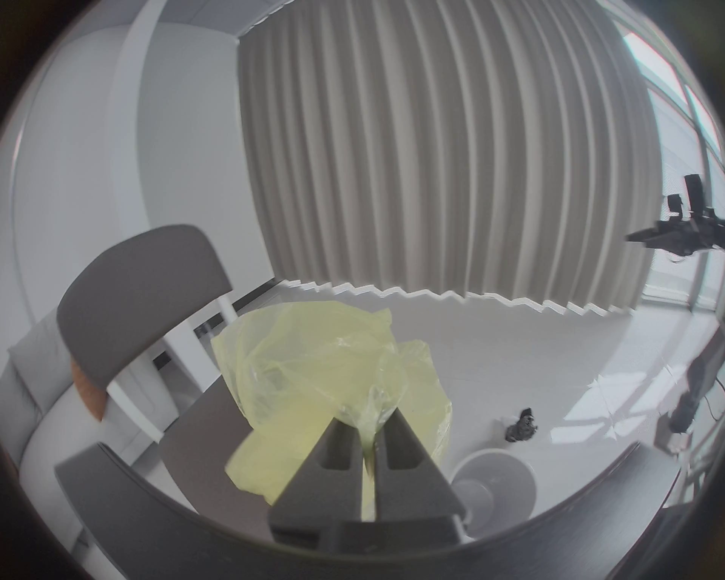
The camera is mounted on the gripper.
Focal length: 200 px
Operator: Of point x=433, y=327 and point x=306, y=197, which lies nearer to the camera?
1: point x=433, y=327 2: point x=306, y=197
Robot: 1
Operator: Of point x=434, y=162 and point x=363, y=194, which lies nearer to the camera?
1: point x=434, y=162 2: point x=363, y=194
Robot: 1
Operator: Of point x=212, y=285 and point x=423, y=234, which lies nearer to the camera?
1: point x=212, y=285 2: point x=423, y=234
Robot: 1
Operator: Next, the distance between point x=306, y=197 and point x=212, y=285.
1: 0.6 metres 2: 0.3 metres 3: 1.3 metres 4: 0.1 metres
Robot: 3
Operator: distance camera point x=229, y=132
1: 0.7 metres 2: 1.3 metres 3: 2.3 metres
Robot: 2
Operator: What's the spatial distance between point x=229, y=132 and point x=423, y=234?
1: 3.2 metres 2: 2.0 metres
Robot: 2
